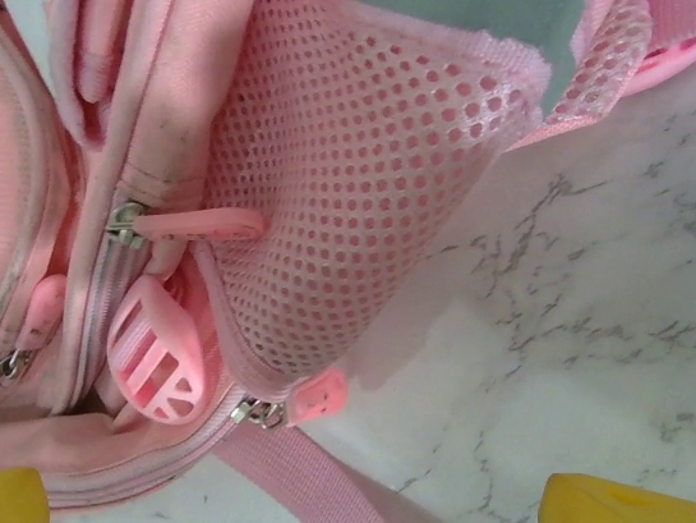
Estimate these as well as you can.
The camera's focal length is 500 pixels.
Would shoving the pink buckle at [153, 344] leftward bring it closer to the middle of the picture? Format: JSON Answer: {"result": "no"}
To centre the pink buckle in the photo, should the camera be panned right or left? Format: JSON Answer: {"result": "left"}
